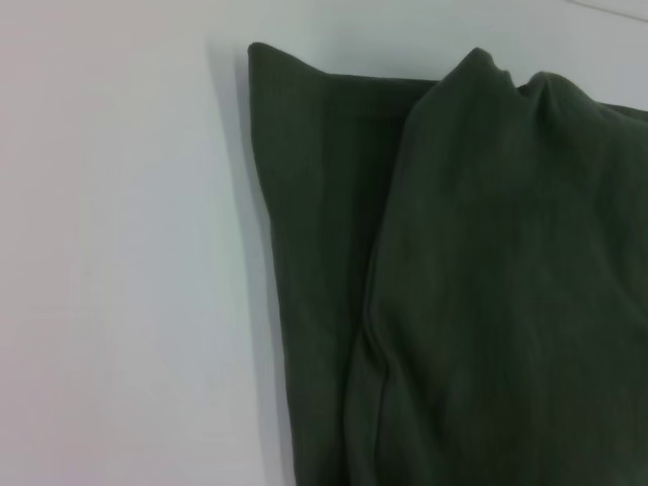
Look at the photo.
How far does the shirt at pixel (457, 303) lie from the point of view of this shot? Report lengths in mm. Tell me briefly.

The shirt at pixel (457, 303) has a depth from the camera of 223mm.

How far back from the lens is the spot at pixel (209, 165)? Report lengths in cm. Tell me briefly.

The range from the camera to the spot at pixel (209, 165) is 22.0cm.

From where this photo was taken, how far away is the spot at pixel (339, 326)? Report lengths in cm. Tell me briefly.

Along the camera's viewing axis, the spot at pixel (339, 326) is 21.3cm out.

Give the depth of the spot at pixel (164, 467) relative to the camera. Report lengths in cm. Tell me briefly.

The depth of the spot at pixel (164, 467) is 18.0cm.

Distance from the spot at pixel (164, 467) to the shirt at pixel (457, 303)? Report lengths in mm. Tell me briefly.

The distance from the shirt at pixel (457, 303) to the spot at pixel (164, 467) is 113mm.

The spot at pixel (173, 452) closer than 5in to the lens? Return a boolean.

false

